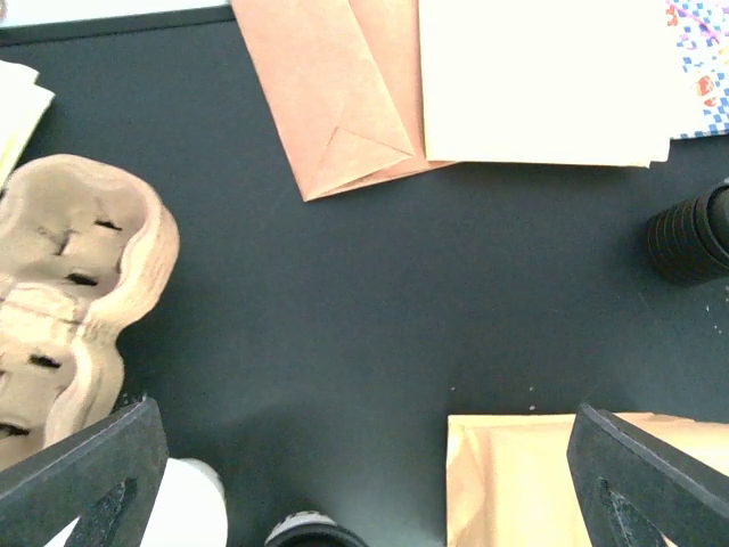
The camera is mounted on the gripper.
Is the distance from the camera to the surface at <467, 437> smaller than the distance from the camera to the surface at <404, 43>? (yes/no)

yes

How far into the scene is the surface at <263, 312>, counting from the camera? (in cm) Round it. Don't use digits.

forty centimetres

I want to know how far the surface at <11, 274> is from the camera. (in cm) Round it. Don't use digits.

twenty-nine centimetres

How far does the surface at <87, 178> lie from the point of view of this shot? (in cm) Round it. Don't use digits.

thirty-one centimetres

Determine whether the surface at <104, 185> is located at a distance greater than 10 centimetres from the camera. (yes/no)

yes

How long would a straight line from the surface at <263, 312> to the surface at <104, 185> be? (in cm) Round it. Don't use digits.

sixteen centimetres

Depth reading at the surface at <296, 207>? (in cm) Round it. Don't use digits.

forty-three centimetres

